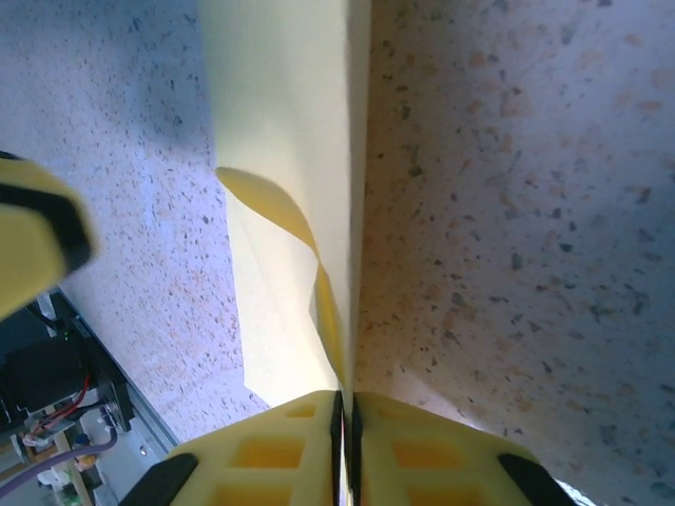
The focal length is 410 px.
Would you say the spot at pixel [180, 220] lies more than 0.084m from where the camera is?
yes
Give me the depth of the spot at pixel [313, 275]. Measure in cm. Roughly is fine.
about 12cm
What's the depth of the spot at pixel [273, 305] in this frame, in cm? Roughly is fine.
about 14cm
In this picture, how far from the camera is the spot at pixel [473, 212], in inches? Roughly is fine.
about 3in
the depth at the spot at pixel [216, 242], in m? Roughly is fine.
about 0.16m
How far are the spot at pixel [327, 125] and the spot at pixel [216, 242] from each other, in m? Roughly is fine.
about 0.08m
